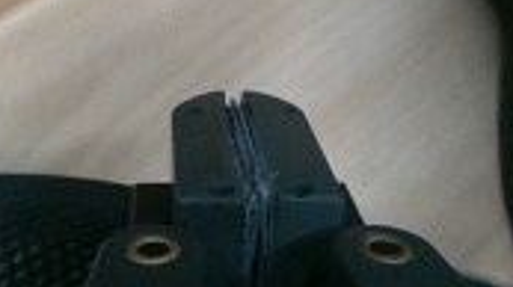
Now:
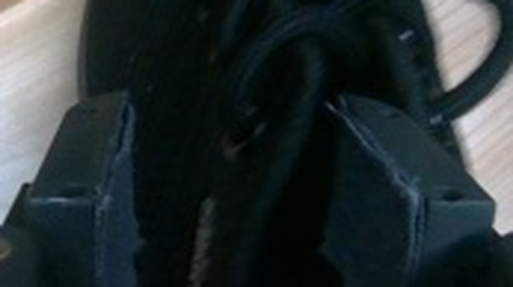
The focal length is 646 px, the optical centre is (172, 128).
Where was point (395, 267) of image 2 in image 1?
on the gripper
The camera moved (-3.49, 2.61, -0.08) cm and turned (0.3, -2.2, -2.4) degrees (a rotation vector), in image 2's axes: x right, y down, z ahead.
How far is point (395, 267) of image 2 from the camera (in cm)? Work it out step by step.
Same point in image 1: it moves with the camera, so can't triangulate
Estimated depth: about 8.0 cm
